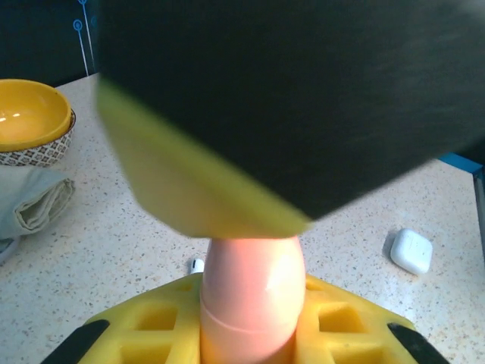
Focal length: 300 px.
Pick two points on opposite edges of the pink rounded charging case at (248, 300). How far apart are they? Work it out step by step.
Physical span ≈ 2.1 cm
Edge pixels: (201, 300), (303, 300)
Span in pixels = 303 − 201 = 102 px
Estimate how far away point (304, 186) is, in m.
0.038
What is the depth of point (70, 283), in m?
0.273
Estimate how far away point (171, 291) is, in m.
0.073
